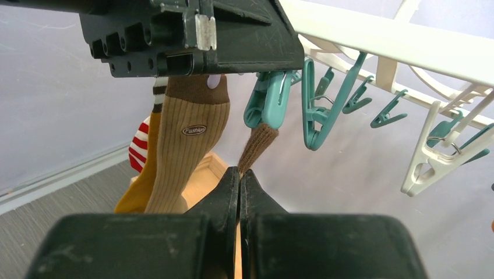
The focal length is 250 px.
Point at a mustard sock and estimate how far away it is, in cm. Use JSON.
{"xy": [133, 203], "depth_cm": 34.0}
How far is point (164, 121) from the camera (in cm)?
25.1
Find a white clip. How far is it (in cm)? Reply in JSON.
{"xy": [443, 162], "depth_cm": 13.4}
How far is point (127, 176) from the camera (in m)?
0.605
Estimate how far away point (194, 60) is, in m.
0.085
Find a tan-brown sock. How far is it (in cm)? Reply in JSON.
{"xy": [196, 104], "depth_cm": 24.2}
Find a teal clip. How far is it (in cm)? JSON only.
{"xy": [381, 120], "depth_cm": 40.6}
